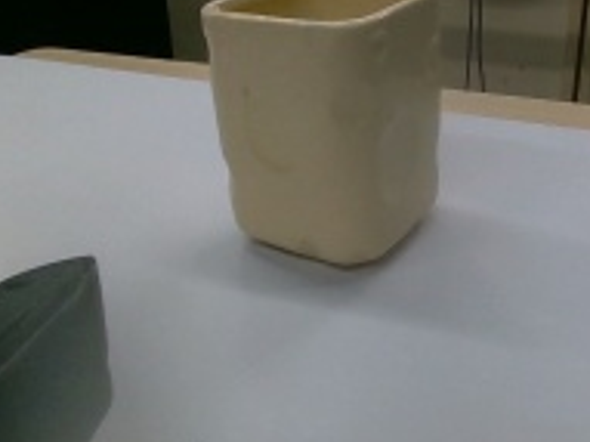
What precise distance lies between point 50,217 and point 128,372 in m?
0.144

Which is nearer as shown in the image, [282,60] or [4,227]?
[282,60]

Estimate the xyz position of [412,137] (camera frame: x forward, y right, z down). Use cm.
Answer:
(28.5, 5.1, -3.6)

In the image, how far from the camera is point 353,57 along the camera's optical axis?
244mm

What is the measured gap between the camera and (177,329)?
0.273 m

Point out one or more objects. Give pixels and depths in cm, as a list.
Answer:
- cup (325,115): 25.6 cm

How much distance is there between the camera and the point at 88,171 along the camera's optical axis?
0.416 m

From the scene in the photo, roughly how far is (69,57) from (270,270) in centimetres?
52.0

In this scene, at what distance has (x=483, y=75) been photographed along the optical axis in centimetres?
152.2

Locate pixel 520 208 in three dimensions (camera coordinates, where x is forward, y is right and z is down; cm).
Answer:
(32.7, 11.3, -0.6)

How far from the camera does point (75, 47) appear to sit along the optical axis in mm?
1344

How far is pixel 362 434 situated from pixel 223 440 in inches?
1.76

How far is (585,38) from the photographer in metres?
1.379

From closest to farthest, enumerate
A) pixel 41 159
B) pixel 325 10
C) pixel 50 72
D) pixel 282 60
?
pixel 282 60 → pixel 325 10 → pixel 41 159 → pixel 50 72

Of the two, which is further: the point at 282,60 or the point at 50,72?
the point at 50,72

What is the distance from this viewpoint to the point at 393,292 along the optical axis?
0.908 feet

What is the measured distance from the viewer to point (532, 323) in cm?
24.9

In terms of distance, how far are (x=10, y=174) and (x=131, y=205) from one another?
3.84 inches
